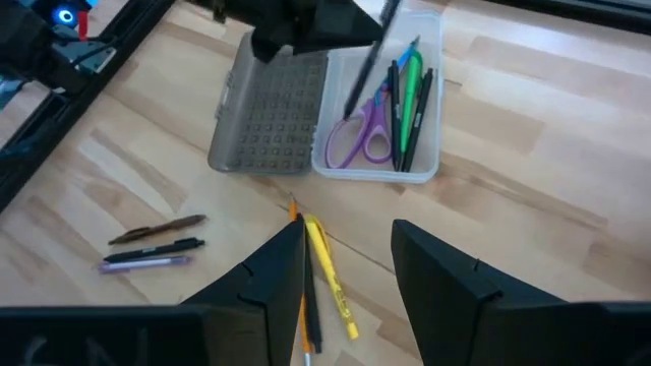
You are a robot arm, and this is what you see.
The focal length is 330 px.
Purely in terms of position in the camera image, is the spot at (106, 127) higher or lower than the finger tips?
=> Higher.
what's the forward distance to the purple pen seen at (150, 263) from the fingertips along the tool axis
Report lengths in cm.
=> Approximately 24.8 centimetres.
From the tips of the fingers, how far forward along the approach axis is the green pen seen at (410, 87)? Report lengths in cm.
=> Approximately 30.9 centimetres.
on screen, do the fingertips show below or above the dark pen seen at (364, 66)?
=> Below.
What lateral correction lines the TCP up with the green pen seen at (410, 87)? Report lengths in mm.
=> 90 millimetres to the right.
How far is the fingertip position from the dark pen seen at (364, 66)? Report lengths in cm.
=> Approximately 36.7 centimetres.
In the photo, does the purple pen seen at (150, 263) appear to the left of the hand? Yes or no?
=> Yes.
